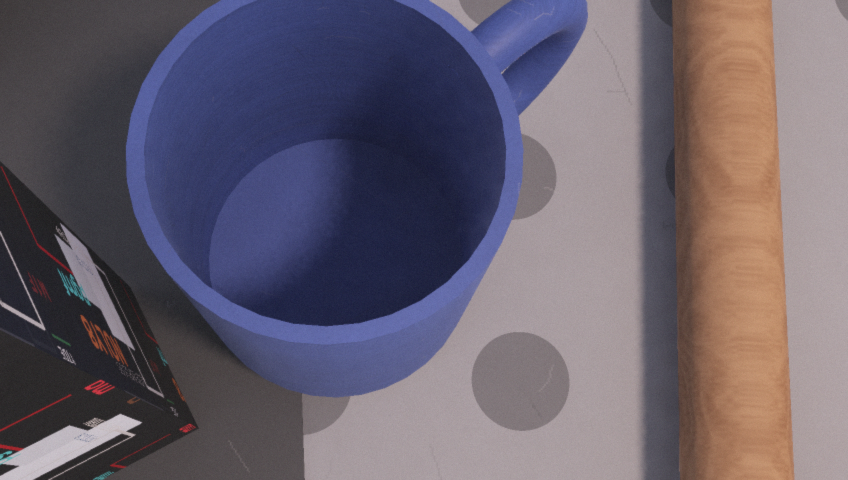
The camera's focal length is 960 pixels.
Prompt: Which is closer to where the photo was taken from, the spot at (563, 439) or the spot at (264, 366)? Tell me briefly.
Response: That's the spot at (264, 366).

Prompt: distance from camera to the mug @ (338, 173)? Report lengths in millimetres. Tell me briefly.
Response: Close to 242 millimetres.

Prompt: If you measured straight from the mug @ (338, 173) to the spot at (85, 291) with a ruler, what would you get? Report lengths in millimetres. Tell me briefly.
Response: approx 88 millimetres

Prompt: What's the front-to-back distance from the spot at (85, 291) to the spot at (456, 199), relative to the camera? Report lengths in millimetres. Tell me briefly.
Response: Looks like 65 millimetres.

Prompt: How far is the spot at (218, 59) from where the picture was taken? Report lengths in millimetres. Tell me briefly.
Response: The depth is 181 millimetres.

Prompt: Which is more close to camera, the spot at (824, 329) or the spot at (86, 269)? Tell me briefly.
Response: the spot at (86, 269)

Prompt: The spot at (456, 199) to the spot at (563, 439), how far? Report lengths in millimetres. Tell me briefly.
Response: Estimated: 64 millimetres.

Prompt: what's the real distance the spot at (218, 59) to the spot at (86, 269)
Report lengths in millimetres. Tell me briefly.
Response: Close to 46 millimetres.

